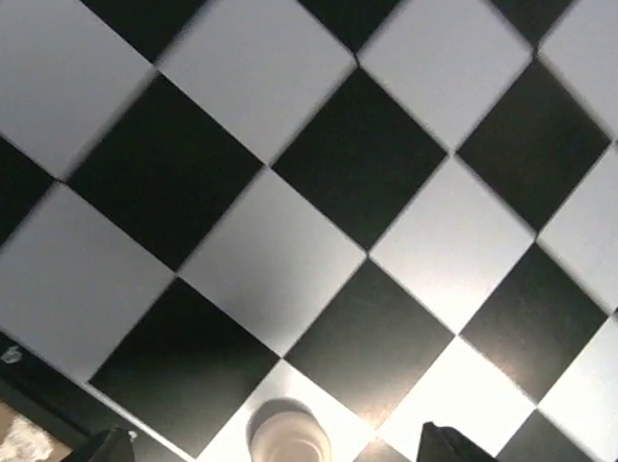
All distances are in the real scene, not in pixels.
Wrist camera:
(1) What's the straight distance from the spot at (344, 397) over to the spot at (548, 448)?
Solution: The distance is about 60 mm.
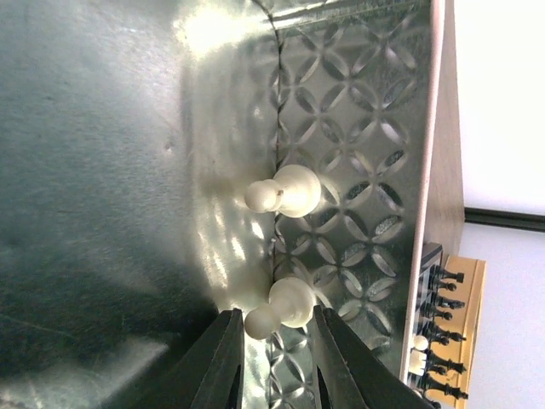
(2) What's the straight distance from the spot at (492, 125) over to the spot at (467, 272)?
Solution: The distance is about 249 mm.
